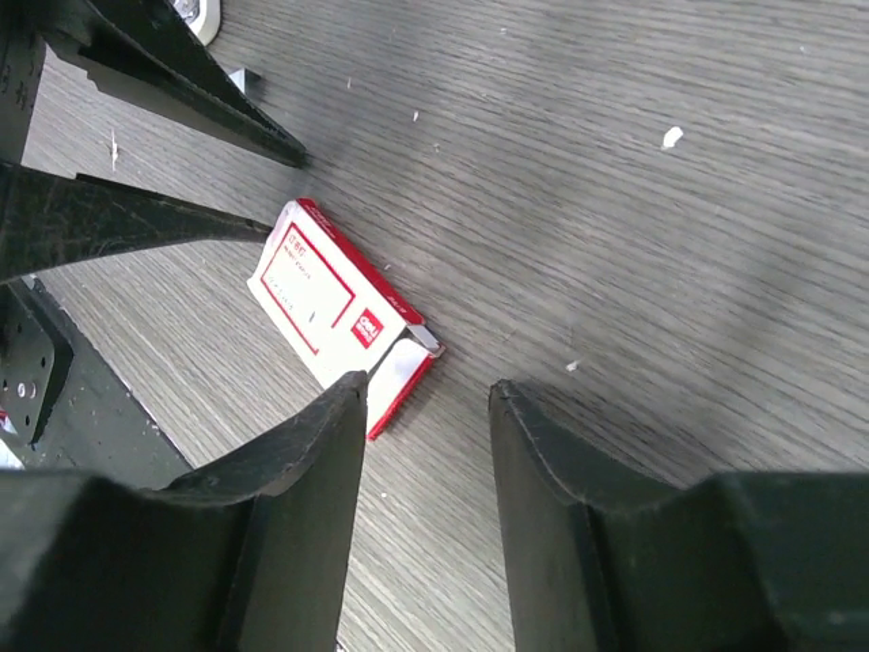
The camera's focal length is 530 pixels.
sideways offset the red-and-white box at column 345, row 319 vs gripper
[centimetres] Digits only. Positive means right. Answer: -2.6
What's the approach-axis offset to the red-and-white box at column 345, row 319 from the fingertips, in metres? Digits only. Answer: 0.029
